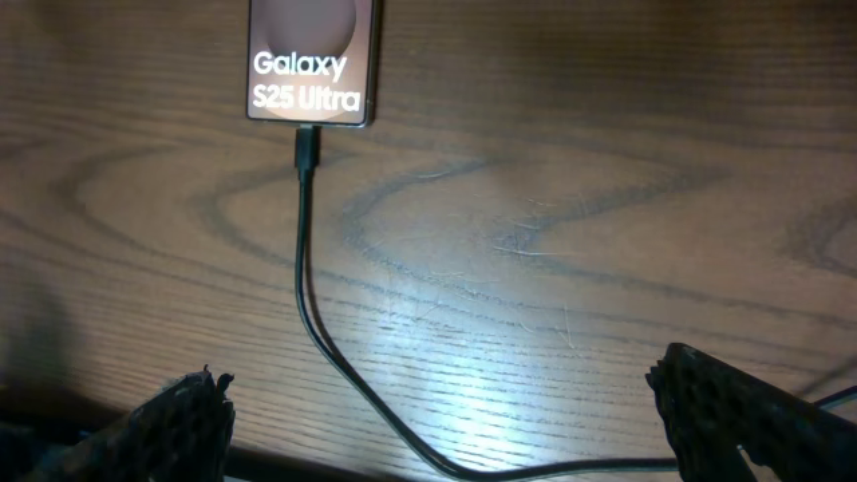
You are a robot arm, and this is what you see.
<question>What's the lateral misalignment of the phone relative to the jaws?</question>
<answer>I'd say 0.063 m left.</answer>
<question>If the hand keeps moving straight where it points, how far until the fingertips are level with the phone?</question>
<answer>The phone: 0.196 m.</answer>
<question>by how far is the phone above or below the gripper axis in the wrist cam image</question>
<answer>Shift 0.074 m up to line up.</answer>
